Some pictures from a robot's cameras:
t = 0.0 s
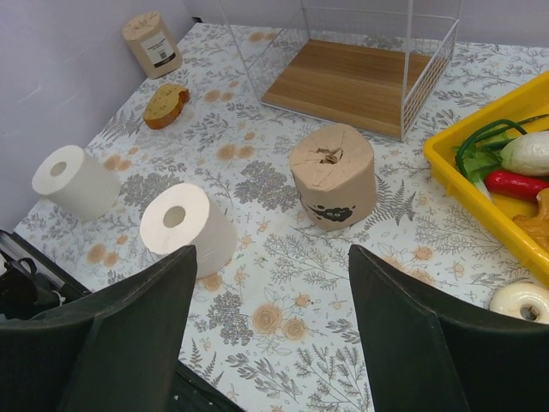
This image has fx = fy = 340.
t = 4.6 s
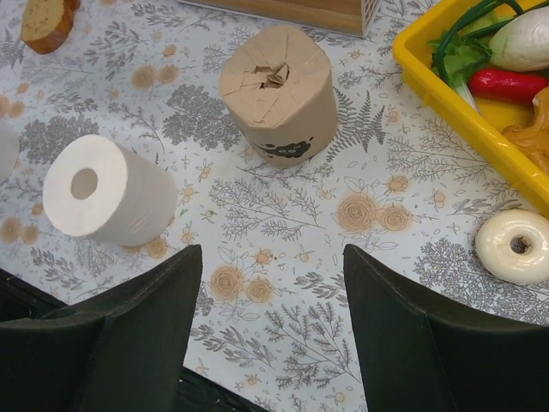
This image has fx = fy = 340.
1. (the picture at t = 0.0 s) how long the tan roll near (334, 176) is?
5.5 inches
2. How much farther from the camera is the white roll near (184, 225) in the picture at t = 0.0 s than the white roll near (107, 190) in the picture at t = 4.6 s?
4.3 inches
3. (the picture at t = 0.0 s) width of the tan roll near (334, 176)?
3.9 inches
